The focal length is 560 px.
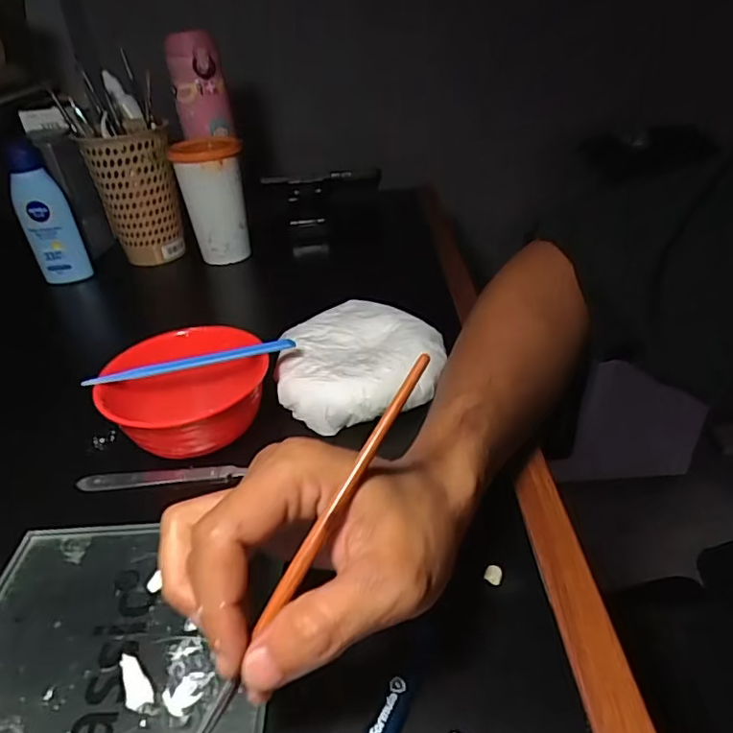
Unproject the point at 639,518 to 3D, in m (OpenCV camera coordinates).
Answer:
(0.560, 0.312, 1.151)

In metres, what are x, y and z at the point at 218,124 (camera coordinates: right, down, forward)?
(-0.171, -0.279, 0.646)

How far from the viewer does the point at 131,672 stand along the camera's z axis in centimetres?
24.5

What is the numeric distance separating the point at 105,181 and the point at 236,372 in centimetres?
33.7

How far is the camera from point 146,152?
23.16 inches

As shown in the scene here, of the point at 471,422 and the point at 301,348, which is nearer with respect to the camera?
the point at 471,422

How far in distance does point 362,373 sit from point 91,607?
0.671 ft

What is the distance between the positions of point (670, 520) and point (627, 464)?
0.22 metres

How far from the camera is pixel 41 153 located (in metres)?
0.60

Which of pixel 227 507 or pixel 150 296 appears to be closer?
pixel 227 507

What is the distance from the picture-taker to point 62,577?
301 millimetres

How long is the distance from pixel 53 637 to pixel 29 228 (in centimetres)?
47.3

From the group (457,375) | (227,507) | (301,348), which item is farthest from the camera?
(301,348)

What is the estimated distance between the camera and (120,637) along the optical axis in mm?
270

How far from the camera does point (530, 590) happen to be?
0.923 feet

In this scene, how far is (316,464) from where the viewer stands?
0.22m

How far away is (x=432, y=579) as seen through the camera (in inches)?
8.46

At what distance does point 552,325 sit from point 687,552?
0.98 meters

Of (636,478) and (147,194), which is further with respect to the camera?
(636,478)

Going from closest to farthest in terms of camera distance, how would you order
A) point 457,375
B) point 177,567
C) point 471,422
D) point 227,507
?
point 227,507
point 177,567
point 471,422
point 457,375

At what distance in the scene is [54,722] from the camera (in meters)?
0.24

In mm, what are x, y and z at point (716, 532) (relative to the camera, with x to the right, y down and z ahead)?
(678, 321, 1087)

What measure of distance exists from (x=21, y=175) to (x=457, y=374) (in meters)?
0.51
